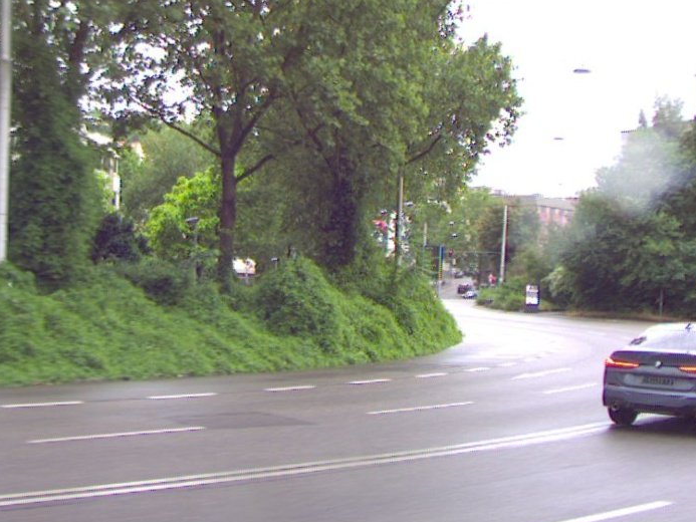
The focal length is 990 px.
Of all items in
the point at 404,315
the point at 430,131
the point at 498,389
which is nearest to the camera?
the point at 498,389

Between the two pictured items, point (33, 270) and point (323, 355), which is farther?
point (323, 355)

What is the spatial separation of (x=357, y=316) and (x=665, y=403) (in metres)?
19.2

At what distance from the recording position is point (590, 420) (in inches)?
554

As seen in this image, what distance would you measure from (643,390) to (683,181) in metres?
74.8

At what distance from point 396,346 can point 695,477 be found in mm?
23237

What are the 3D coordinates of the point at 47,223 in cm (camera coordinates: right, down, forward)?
(-752, -94, 2402)

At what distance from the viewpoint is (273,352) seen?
85.4 ft

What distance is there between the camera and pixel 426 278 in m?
42.1

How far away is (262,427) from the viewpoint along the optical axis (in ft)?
40.3

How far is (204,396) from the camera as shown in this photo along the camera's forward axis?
52.1ft

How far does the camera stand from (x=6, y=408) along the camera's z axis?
44.1 ft

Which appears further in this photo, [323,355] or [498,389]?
[323,355]

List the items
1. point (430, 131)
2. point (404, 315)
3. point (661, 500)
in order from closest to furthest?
point (661, 500)
point (404, 315)
point (430, 131)

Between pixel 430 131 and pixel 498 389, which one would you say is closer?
pixel 498 389

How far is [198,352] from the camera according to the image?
77.6 ft

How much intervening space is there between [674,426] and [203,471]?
286 inches

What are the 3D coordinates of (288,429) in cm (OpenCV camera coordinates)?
(-76, 200, 1227)

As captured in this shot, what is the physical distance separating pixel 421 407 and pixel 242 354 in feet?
33.6

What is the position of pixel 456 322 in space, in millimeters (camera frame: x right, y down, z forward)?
(5072, 2948, 50208)

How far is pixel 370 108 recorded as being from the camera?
3148 centimetres

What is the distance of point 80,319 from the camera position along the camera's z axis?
877 inches

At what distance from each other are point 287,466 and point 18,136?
18118 millimetres
